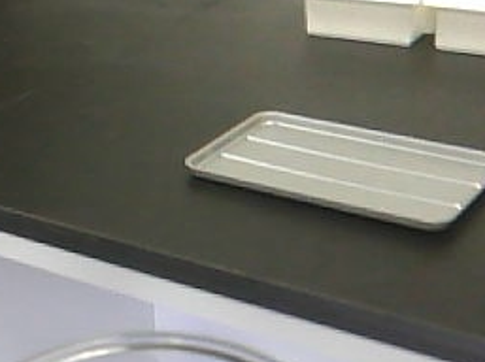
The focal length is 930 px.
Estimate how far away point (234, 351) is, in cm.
11.8
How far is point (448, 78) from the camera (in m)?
0.972
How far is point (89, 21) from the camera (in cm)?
124.0
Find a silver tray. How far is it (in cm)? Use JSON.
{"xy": [408, 181], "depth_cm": 75.8}
